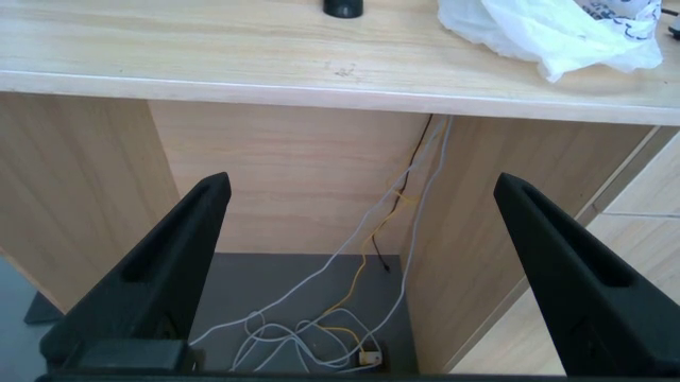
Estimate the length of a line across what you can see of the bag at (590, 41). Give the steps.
Physical size ≈ 20.9 cm
Endpoints: (470, 41), (656, 41)
Apparent size = 656 − 470 = 186 px
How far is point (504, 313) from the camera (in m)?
0.652
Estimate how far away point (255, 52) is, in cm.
34.5
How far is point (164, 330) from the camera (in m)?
0.083
